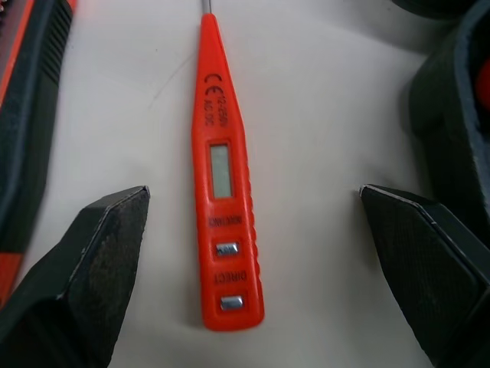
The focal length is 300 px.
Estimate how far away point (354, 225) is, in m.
0.099
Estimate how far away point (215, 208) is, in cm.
9.1
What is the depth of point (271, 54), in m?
0.112
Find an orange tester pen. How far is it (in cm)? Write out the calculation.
Position in the image: (223, 184)
Edge pixels: (193, 168), (247, 163)
Apparent size = √((247 - 193)² + (168 - 163)²) = 54 px
Physical size ≈ 1.7 cm
Distance from the camera = focal length × physical size / apparent size = 300 × 1.7 / 54 = 9.4 cm
